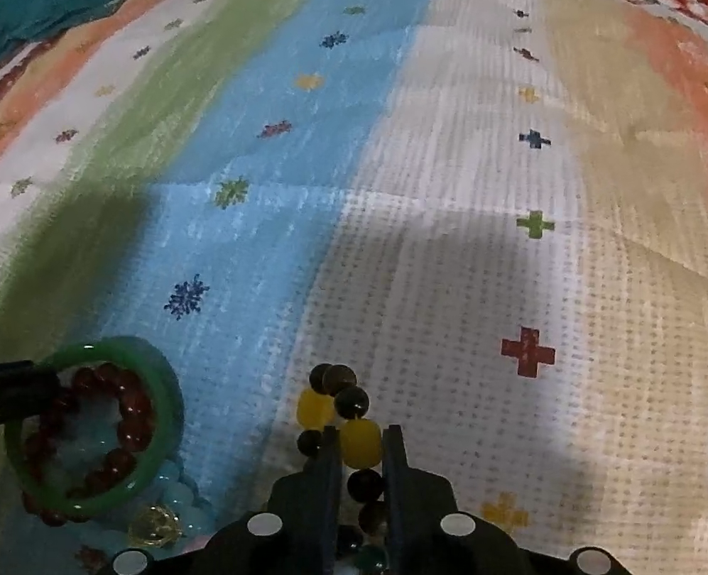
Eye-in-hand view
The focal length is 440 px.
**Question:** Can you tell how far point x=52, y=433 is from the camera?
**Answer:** ~150 millimetres

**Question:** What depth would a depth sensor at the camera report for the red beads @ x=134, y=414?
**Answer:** ~146 millimetres

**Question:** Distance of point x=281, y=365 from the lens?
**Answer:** ~158 millimetres

